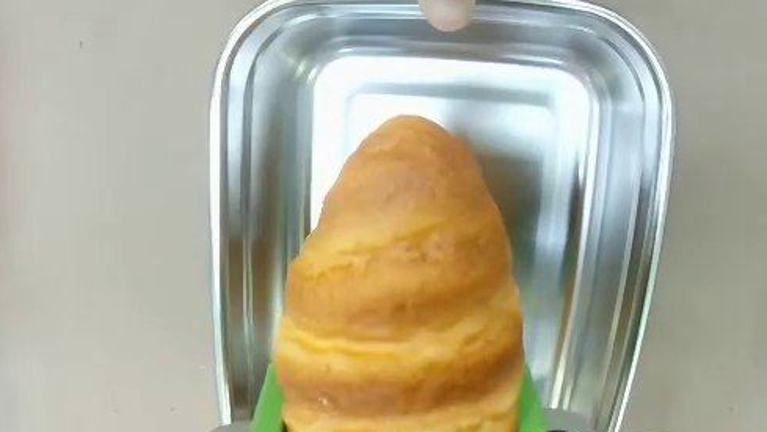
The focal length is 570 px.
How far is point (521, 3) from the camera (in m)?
0.14
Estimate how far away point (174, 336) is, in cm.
24.5
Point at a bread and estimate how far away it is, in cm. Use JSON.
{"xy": [402, 362], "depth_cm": 10.1}
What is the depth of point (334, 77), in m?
0.20
